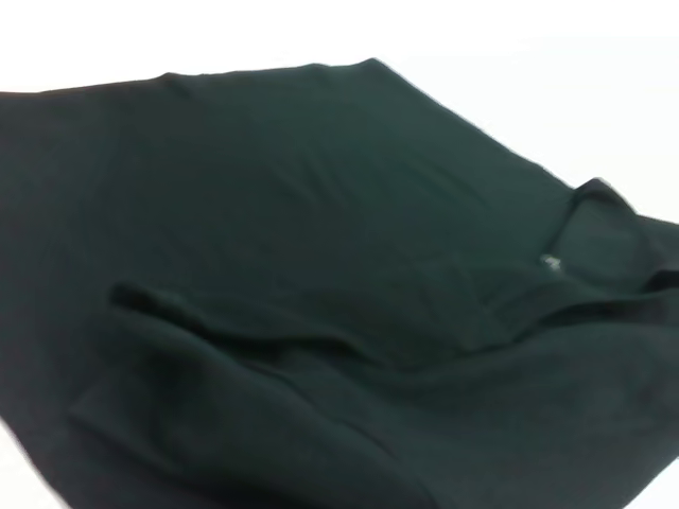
What's the 3D distance the point at (44, 51) to the point at (136, 20)? In centimeters, please.
Approximately 11.5 cm

What's the 3D distance the point at (114, 16) to the point at (18, 40)? In centimeters, please.
Approximately 10.8 cm

What's the 3D distance the point at (148, 48) to the point at (119, 44)? In centimeters, please.
Approximately 2.2 cm

Distance of the point at (114, 16) from the lens? In centimeters, please.
Approximately 56.8 cm

From the camera, how far is the point at (119, 44)? In centimeters, please.
Approximately 53.0 cm

Depth estimate for the point at (18, 40), please. In centimeters, please.
Approximately 48.2 cm

